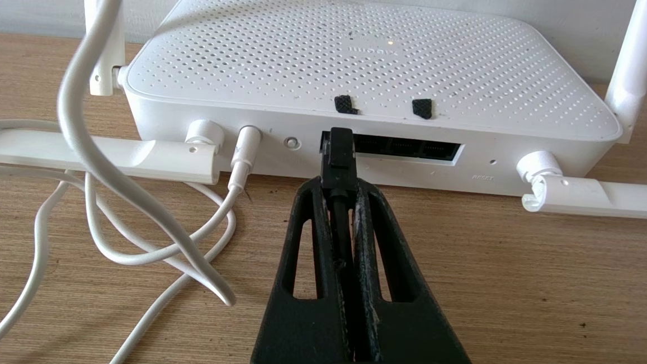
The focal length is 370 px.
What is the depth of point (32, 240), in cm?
14.0
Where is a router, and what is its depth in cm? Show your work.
Position in the image: (469, 97)
Edges: (119, 71), (612, 113)
Apparent size = sqrt((612 - 119)^2 + (113 - 71)^2) = 495 px
Real size ≈ 21.2 cm
Depth = focal length * real size / apparent size = 370 * 21.2 / 495 = 15.8 cm
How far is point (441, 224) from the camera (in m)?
0.158
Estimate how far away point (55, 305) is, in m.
0.125
